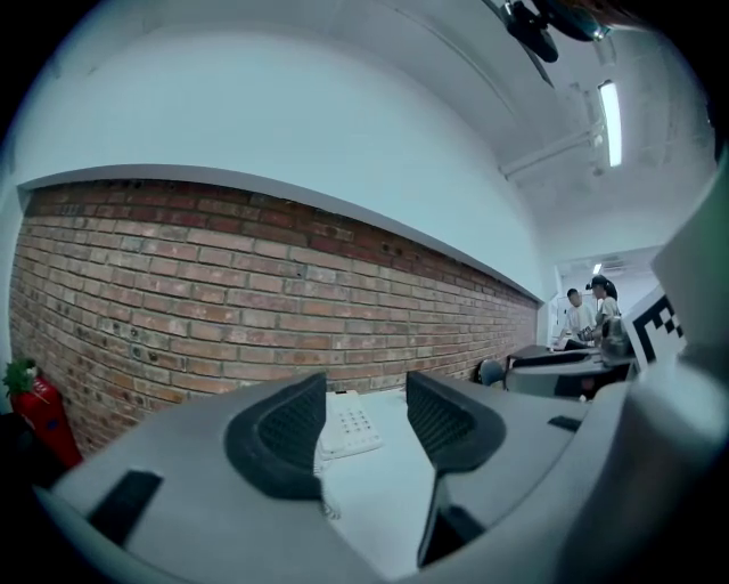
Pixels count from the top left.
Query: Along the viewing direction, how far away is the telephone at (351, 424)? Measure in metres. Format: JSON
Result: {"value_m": 0.368}
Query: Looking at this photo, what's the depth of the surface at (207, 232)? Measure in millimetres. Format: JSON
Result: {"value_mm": 425}
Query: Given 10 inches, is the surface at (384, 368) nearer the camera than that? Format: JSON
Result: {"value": false}
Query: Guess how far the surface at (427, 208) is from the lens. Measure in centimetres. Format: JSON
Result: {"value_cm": 68.4}
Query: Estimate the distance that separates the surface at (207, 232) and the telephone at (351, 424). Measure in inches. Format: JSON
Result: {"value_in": 27.9}
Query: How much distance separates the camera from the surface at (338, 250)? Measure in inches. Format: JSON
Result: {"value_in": 24.8}
